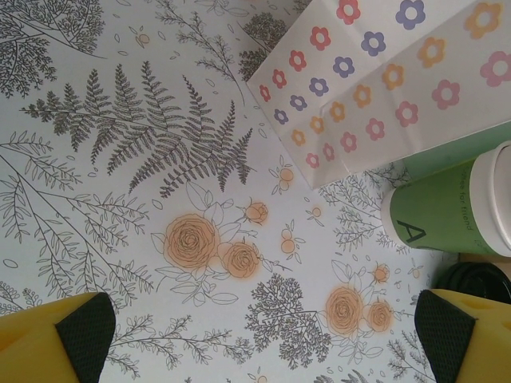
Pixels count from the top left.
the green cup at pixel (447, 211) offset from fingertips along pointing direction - 14.0 cm
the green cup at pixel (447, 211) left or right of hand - right
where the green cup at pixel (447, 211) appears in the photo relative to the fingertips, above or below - above
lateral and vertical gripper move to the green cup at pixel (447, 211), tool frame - right by 14.5 cm; down by 4.7 cm
